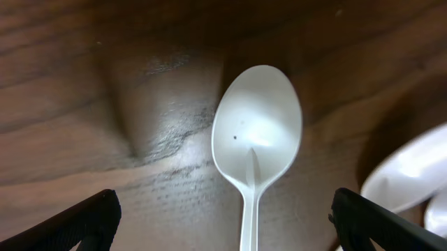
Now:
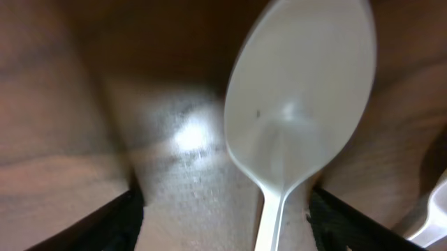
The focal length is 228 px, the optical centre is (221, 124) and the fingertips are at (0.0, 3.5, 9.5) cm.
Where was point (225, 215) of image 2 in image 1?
[216, 215]
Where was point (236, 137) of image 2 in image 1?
[220, 153]
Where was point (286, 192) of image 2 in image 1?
[258, 192]
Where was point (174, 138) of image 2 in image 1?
[175, 156]
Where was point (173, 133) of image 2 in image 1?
[175, 152]
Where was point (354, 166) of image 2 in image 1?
[306, 174]
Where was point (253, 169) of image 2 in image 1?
[232, 175]
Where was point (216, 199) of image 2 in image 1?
[208, 203]
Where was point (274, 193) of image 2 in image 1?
[249, 194]
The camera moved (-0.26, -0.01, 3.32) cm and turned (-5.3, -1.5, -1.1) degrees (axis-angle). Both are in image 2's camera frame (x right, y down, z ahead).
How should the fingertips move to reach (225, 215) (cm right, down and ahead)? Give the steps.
In image 1: (216, 215)
Lens distortion: small
Corrected for the turn = (216, 215) rotated by (5.3, 1.5, 1.1) degrees = (221, 191)
Shift in y = 191 - 215 = -24 px
Pixels from centre = 191 - 124 = 67 px
Depth = (focal length * move down - pixels from centre * move ahead) / shift = (228 * (-0.01) - 67 * 3.32) / (-24) = (-2.28 - 222.44) / (-24) = -224.72 / (-24) = 9.4 cm
Right of the camera = (x - centre x) * depth / focal length = (225 - 221) * 9.4 / 228 = 0.2 cm
Down from the camera = (y - centre y) * depth / focal length = (215 - 124) * 9.4 / 228 = 3.8 cm
From the fingertips = (right, down, depth) - fingertips = (0.2, 3.8, 9.4) - (0.0, 3.5, 9.5) = (0.2, 0.3, -0.1) cm
Between the fingers? yes
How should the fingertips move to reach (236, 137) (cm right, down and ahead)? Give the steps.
In image 1: (220, 153)
Lens distortion: small
Corrected for the turn = (220, 153) rotated by (5.3, 1.5, 1.1) degrees = (226, 132)
Shift in x = 226 - 236 = -10 px
Pixels from centre = 226 - 221 = 5 px
Depth = (focal length * move right - pixels from centre * move ahead) / shift = (228 * (-0.26) - 5 * 3.32) / (-10) = (-59.28 - 16.6) / (-10) = -75.88 / (-10) = 7.6 cm
Right of the camera = (x - centre x) * depth / focal length = (236 - 221) * 7.6 / 228 = 0.5 cm
Down from the camera = (y - centre y) * depth / focal length = (137 - 124) * 7.6 / 228 = 0.4 cm
From the fingertips = (right, down, depth) - fingertips = (0.5, 0.4, 7.6) - (0.0, 3.5, 9.5) = (0.5, -3.1, -1.9) cm
Between the fingers? no
